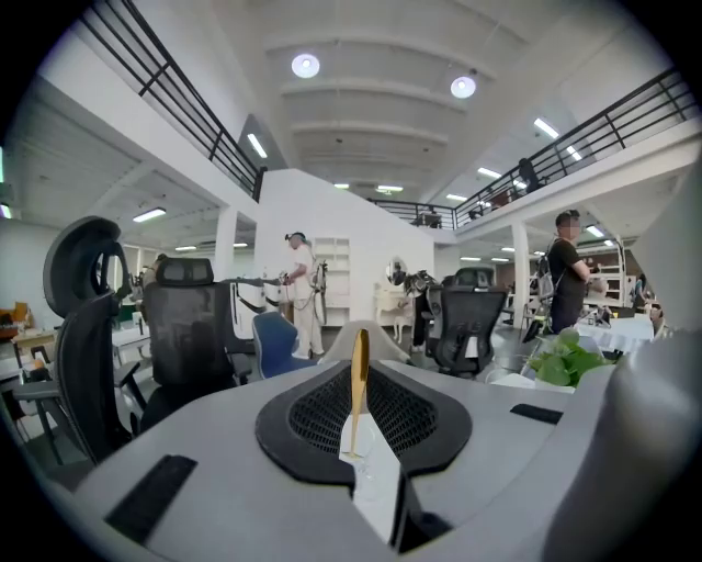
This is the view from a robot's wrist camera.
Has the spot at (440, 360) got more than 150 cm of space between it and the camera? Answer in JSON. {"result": false}
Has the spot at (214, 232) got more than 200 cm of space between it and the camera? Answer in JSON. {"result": true}
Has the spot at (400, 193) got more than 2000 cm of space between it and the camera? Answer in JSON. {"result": false}
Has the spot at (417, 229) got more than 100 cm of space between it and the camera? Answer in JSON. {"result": true}
